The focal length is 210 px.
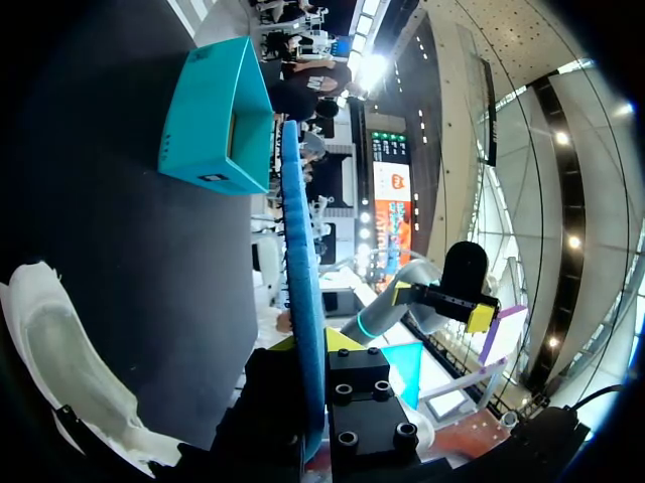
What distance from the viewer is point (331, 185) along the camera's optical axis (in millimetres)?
6401

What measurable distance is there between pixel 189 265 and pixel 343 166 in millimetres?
6486

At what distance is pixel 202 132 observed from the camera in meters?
0.268

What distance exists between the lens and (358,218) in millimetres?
6526

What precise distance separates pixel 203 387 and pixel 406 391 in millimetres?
1428

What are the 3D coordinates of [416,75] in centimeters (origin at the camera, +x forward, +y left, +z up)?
(461.2, -304.8, 542.4)

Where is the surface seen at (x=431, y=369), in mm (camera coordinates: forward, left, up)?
(2849, -1907, -2117)

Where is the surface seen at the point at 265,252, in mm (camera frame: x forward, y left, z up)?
(1615, 427, -42)

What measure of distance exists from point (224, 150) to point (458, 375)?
4.859 m

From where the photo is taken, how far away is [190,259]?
0.415m

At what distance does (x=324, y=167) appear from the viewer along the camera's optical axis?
6.307 metres

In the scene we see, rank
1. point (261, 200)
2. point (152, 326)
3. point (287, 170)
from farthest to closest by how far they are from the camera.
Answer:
point (261, 200), point (152, 326), point (287, 170)

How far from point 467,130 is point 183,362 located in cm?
613.3

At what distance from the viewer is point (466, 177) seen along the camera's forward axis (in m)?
4.219

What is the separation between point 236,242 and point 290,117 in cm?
154.1

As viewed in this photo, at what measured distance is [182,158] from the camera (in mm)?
272

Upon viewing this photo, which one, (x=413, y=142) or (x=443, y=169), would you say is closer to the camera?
(x=443, y=169)

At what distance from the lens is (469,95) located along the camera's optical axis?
332.8cm

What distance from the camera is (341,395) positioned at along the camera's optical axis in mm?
54

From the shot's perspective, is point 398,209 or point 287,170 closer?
point 287,170

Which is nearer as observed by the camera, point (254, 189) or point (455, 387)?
point (254, 189)

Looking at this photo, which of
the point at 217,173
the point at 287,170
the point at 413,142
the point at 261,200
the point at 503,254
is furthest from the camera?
the point at 413,142

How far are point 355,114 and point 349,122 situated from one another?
35.3 cm
